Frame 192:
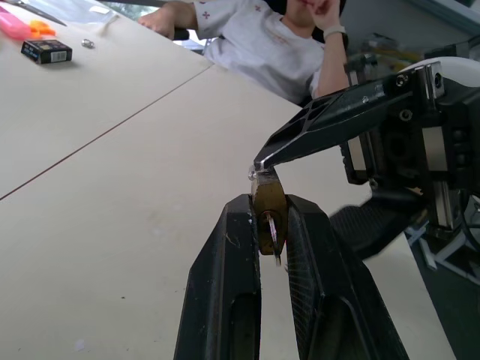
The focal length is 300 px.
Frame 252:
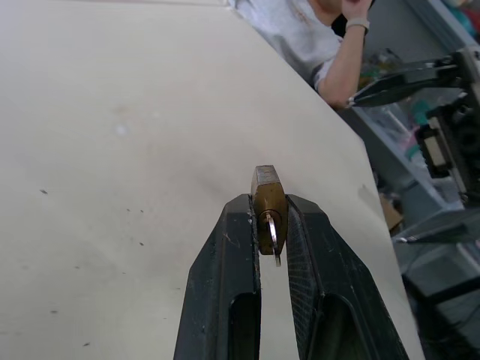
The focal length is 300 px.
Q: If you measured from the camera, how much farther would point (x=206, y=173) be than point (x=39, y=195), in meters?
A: 0.080m
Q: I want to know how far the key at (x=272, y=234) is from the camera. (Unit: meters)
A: 0.091m
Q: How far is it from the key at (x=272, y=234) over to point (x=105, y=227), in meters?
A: 0.080m
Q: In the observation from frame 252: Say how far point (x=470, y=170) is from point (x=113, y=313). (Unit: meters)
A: 0.208m
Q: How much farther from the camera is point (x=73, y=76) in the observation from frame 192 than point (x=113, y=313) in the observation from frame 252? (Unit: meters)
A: 0.248m
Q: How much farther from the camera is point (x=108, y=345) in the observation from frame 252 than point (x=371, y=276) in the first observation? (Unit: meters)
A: 0.036m
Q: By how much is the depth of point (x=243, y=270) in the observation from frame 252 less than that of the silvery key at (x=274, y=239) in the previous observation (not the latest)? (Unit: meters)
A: 0.027m
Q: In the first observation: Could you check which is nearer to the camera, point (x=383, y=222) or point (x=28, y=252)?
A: Point (x=383, y=222)
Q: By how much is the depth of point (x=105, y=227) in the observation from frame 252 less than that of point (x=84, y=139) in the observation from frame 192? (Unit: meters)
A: 0.152m
